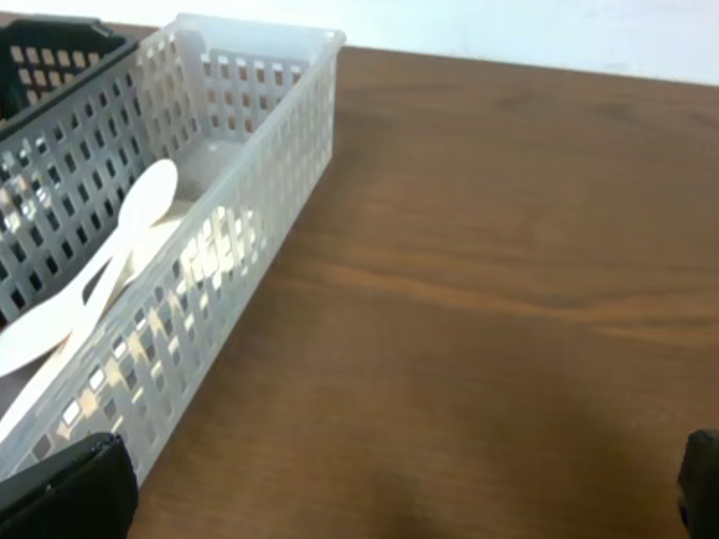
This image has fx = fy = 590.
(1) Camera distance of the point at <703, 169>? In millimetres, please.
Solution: 422 mm
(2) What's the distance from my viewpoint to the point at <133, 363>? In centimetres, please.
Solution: 21.3 cm
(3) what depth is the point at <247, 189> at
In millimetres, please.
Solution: 272 mm
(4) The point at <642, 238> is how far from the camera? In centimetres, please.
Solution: 36.4 cm
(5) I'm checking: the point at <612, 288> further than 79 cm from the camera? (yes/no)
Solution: No
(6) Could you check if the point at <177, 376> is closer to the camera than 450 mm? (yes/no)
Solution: Yes
